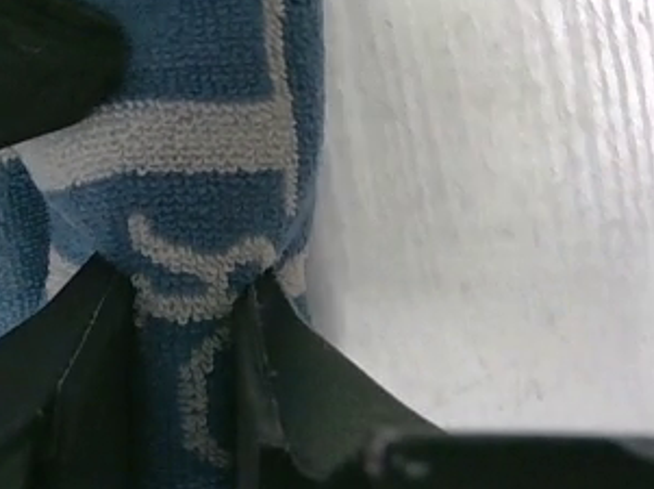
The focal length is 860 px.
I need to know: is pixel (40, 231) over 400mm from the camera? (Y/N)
N.
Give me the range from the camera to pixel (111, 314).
The camera is 106mm from pixel (111, 314).
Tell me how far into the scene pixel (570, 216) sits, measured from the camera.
Depth: 166mm.
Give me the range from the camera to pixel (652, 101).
I'd estimate 157mm.
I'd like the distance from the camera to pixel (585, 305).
173mm, roughly.
